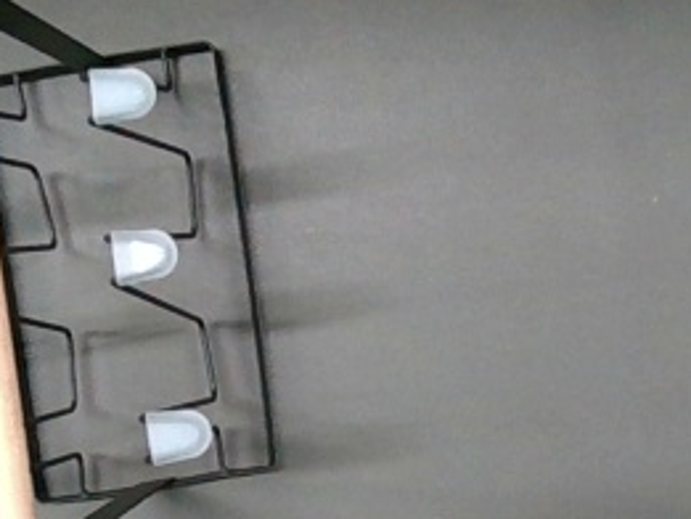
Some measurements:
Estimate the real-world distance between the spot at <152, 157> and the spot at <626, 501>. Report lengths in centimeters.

I'd say 31 centimeters.

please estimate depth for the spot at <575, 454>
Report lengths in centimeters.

About 53 centimeters.

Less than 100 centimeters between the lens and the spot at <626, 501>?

Yep

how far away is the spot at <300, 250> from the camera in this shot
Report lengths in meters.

Close to 0.55 meters.

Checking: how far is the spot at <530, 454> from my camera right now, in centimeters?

Around 53 centimeters.

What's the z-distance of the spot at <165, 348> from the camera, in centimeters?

About 56 centimeters.

